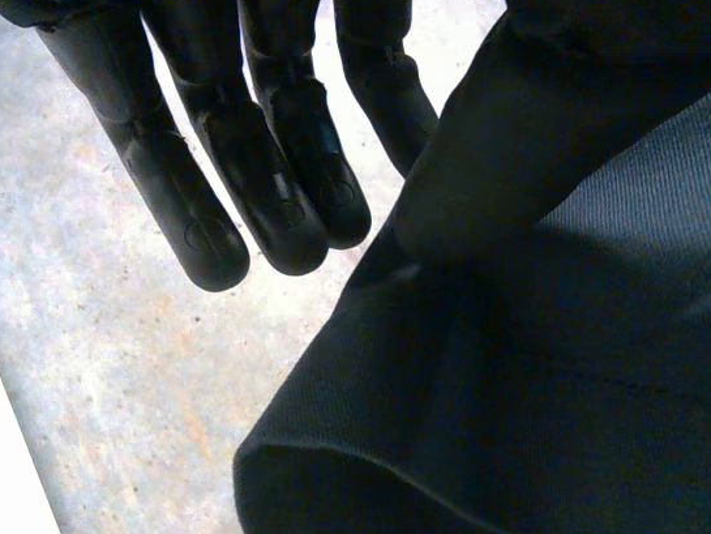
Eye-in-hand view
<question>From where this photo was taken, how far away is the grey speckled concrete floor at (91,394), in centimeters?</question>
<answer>I'd say 75.8cm.</answer>
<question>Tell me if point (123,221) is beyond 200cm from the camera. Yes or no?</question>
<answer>no</answer>
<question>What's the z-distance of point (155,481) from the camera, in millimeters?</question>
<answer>Looks like 720mm.</answer>
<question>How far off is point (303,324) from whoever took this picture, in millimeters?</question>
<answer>Depth: 791mm.</answer>
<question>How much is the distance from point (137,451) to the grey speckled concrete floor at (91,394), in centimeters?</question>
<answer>Close to 11.2cm.</answer>
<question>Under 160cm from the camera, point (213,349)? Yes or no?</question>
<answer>yes</answer>
